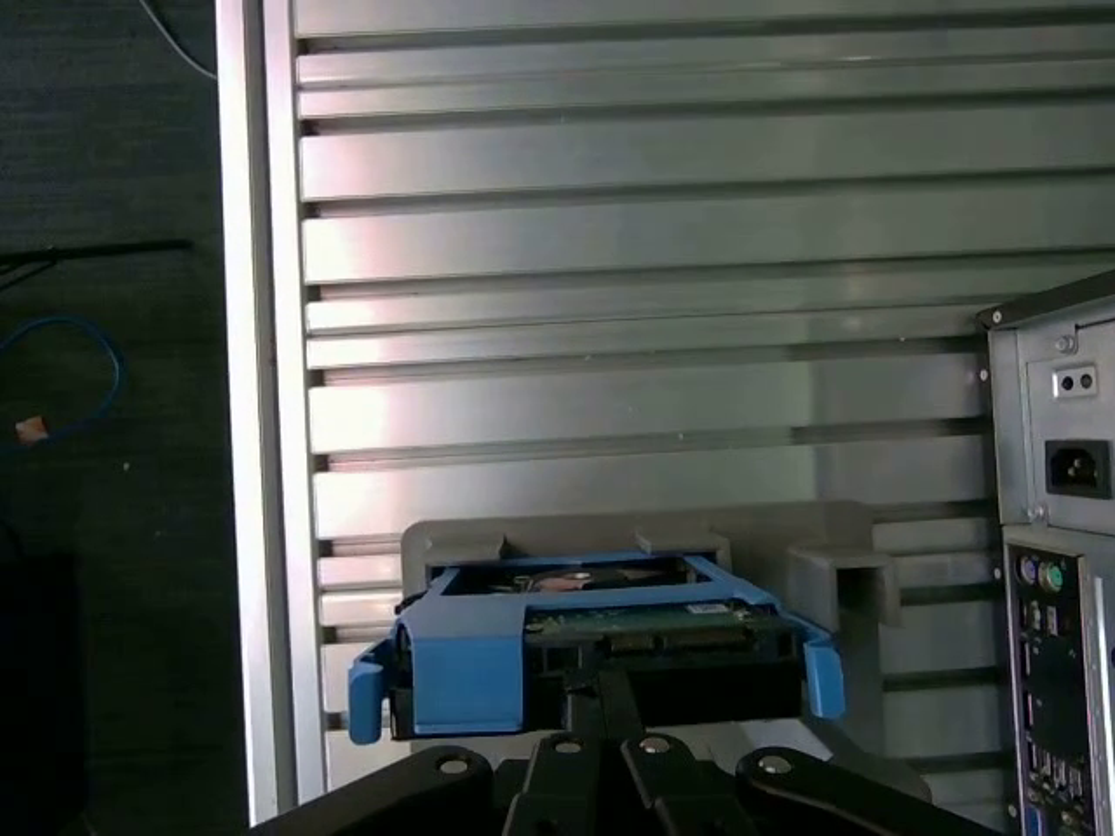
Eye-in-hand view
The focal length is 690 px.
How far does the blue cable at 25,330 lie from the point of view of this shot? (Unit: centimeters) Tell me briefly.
About 111.5cm from the camera.
